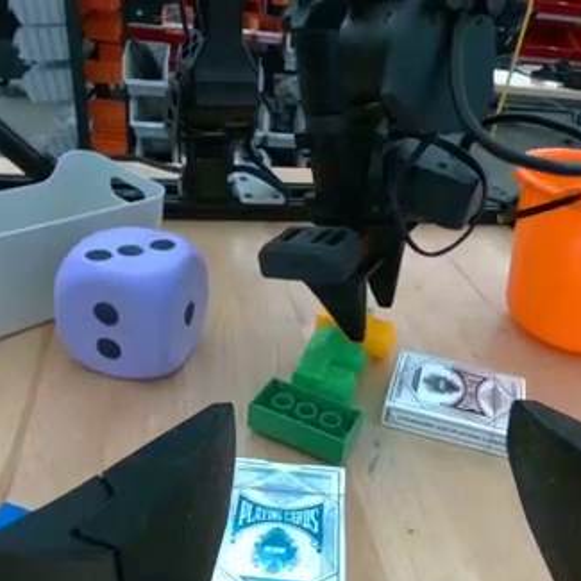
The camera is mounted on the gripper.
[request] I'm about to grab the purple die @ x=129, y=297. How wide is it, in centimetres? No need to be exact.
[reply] 10 cm.
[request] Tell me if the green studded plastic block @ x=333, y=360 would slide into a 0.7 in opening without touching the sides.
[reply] Nope.
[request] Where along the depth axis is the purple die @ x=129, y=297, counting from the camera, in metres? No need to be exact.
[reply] 0.36 m.
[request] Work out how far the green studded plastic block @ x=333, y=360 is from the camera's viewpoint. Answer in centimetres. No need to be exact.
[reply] 39 cm.
